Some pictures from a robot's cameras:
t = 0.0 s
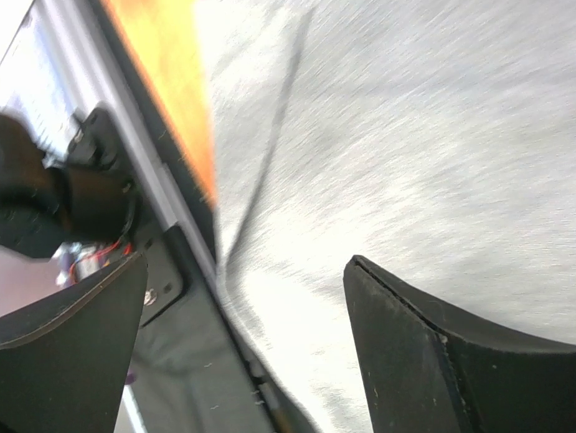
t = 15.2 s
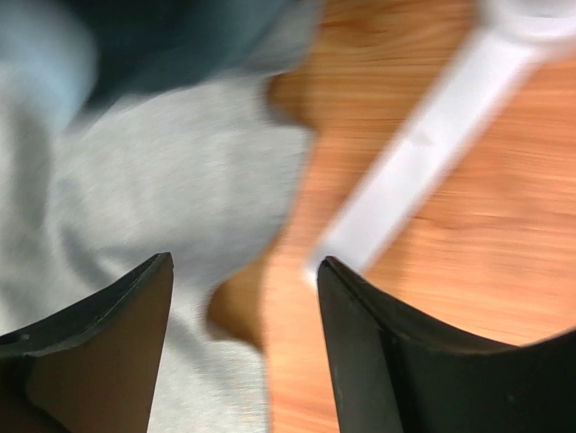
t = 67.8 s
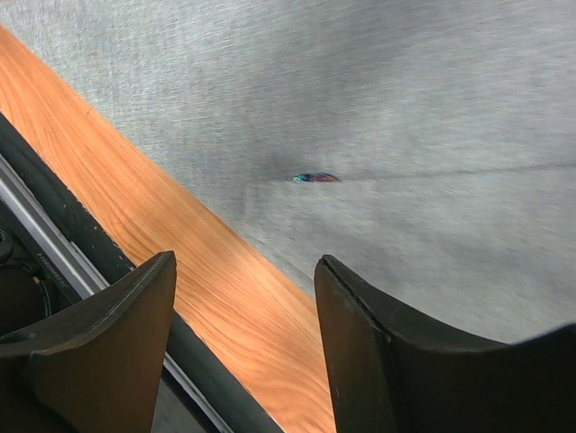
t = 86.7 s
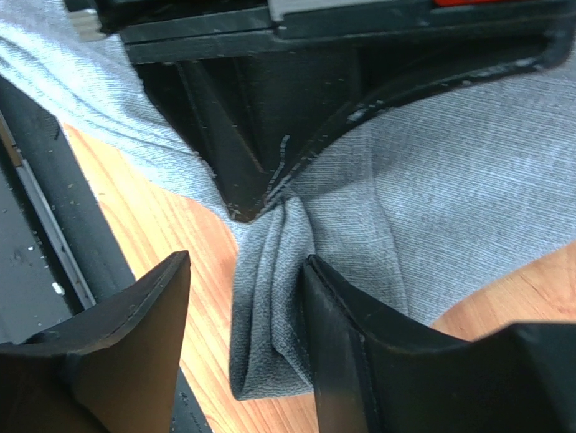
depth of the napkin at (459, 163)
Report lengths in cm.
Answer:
16.5
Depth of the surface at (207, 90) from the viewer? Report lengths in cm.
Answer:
11.5
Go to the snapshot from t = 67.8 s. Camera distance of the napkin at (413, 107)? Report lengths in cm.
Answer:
21.1
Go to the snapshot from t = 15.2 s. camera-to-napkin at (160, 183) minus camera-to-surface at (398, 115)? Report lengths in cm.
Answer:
4.8
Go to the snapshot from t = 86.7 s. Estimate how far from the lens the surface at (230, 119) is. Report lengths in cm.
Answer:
11.9
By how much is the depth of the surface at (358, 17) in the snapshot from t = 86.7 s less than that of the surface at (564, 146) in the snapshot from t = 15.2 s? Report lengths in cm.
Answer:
14.6
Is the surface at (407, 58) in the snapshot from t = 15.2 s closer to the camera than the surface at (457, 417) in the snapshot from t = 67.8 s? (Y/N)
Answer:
N
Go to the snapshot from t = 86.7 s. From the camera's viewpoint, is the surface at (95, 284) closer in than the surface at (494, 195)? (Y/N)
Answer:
N
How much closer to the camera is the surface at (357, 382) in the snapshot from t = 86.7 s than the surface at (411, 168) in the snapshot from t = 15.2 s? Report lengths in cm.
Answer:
14.7
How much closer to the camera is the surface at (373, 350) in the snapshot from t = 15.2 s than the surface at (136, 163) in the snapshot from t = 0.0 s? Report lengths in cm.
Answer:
24.9
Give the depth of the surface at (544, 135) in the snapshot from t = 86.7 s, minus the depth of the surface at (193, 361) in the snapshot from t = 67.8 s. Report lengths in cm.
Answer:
-9.3
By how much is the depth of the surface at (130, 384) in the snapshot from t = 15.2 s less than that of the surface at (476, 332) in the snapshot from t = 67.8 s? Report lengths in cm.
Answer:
11.2
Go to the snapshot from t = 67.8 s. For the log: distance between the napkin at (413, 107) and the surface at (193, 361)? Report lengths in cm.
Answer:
19.7
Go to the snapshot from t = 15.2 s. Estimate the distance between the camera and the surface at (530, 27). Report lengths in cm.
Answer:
19.9
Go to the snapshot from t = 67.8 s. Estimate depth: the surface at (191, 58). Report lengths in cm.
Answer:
24.3
